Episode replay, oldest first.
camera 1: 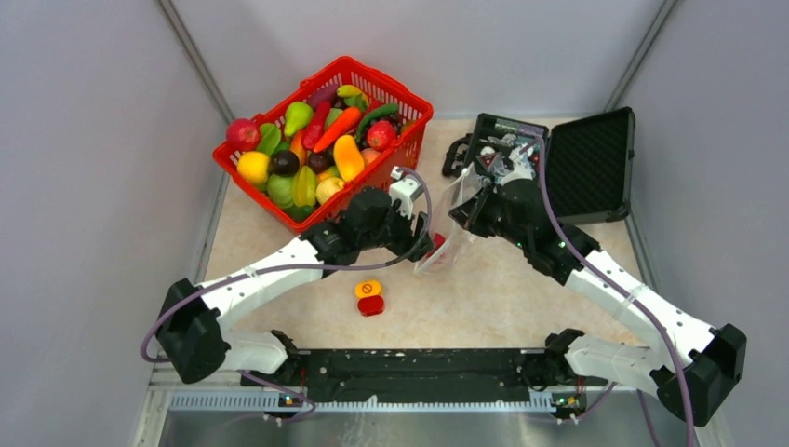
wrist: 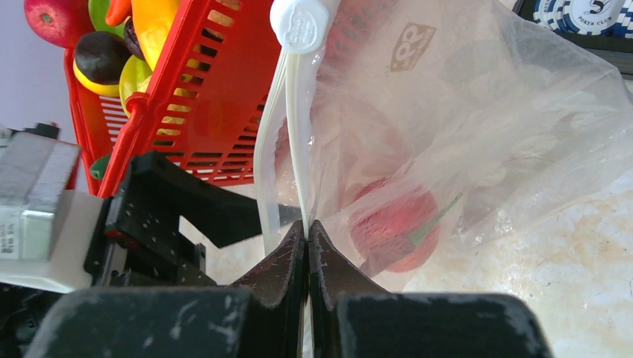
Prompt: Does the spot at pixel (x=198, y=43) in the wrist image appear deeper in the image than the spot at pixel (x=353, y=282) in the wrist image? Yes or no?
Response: yes

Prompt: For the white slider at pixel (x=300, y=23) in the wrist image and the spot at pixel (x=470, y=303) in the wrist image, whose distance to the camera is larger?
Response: the white slider at pixel (x=300, y=23) in the wrist image

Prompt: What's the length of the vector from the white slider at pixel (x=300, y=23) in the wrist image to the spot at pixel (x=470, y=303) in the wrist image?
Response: approximately 8.8 centimeters

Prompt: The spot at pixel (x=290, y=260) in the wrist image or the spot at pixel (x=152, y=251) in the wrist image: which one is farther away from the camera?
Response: the spot at pixel (x=152, y=251) in the wrist image

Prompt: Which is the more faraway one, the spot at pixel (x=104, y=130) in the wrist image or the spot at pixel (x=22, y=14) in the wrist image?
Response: the spot at pixel (x=22, y=14) in the wrist image

